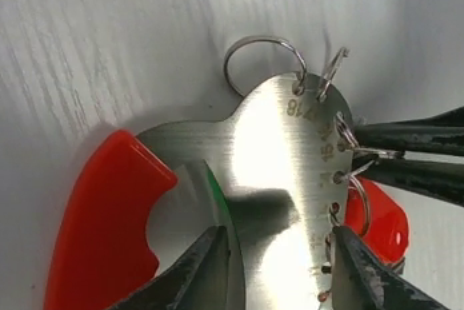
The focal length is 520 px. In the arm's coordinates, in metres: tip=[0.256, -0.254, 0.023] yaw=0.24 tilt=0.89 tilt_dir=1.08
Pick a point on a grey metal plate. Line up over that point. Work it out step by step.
Grey metal plate: pixel (272, 157)
Spot straight below the gripper: (261, 228)
Offset right in the picture ≈ 0.004 m
Offset up in the picture ≈ 0.022 m
Picture right, in the arm's axes = (cos(yaw), sin(yaw)) = (cos(0.24), sin(0.24)) = (0.971, 0.238)
Picture up, in the arm's axes = (-sin(yaw), cos(yaw)) = (-0.238, 0.971)
Move = offset right × picture right + offset up × picture up = 0.004 × (0.971, 0.238) + 0.022 × (-0.238, 0.971) = (-0.001, 0.022) m
New position = tip + move = (0.256, -0.254) + (-0.001, 0.022) = (0.255, -0.232) m
Distance to move = √((-0.001)² + 0.022²) = 0.022 m
Lined up before the move (within 0.02 m)? 0.022 ≥ 0.02, so no
